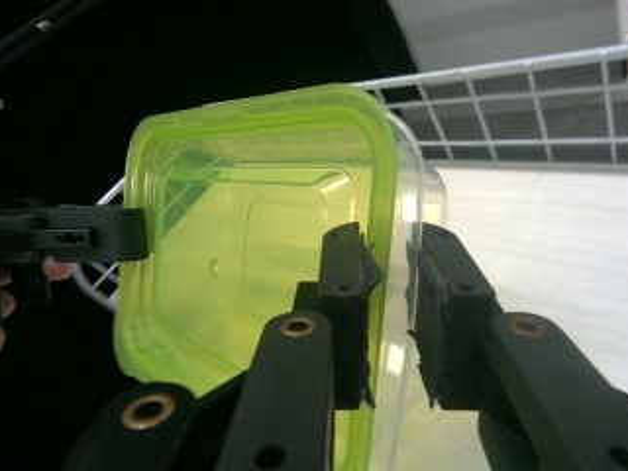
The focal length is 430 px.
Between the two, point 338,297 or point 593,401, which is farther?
point 338,297

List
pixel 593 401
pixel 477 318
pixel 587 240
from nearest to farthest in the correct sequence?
pixel 593 401 < pixel 477 318 < pixel 587 240

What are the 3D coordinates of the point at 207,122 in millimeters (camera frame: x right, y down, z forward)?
(-44, -47, 183)

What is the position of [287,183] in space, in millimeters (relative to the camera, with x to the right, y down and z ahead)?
(-11, -22, 180)

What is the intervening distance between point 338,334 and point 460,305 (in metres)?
0.021

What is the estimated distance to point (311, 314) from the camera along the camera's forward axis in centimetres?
7.1

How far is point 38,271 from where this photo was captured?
0.741ft

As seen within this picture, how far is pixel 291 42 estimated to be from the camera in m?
1.444

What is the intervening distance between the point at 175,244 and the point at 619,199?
0.660 feet

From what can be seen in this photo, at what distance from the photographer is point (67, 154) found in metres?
1.096

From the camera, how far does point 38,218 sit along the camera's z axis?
7.78 inches

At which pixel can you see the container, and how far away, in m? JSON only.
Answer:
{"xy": [250, 226], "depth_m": 0.192}

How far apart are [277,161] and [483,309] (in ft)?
0.422

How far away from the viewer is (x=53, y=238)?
7.71 inches

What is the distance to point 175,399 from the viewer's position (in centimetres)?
5.6

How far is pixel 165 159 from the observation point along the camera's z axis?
0.207m

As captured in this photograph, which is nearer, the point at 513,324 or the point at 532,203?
the point at 513,324

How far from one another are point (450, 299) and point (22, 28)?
4.092ft
